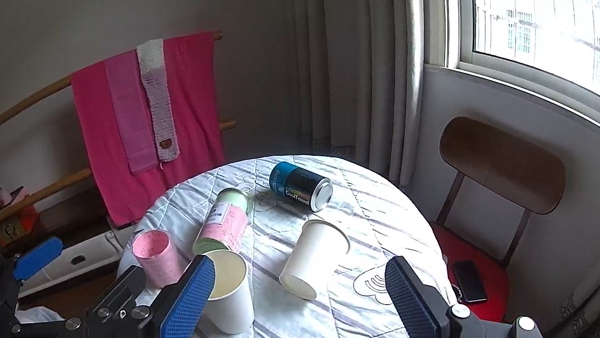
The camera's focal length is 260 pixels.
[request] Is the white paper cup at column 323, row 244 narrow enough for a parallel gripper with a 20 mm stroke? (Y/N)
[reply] N
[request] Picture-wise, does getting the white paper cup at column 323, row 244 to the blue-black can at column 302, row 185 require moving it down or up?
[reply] up
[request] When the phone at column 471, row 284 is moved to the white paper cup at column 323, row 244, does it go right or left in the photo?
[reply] left
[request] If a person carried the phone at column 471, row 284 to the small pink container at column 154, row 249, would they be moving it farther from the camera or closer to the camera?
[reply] closer
